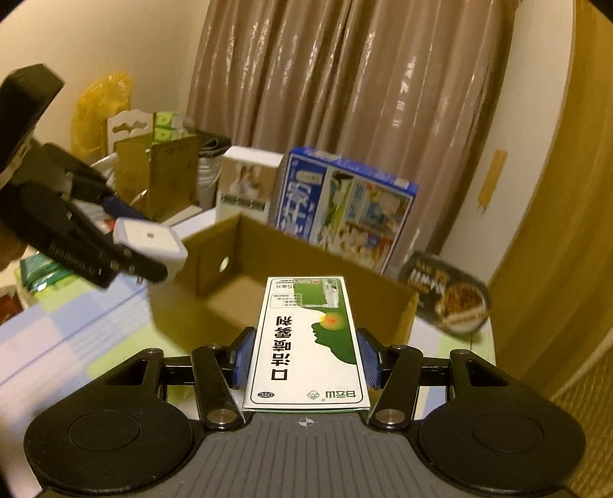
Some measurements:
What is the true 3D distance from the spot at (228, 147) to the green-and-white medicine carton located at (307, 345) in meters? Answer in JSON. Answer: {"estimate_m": 1.666}
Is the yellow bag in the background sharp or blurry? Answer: Slightly blurry
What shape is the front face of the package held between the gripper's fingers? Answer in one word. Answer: Rectangular
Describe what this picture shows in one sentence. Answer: A black gripper holds a white and green box with Chinese writing in front of an open cardboard box on a table, with other packages, curtains and another robot arm around it.
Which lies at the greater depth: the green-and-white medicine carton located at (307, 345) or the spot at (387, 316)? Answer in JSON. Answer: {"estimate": "spot at (387, 316)"}
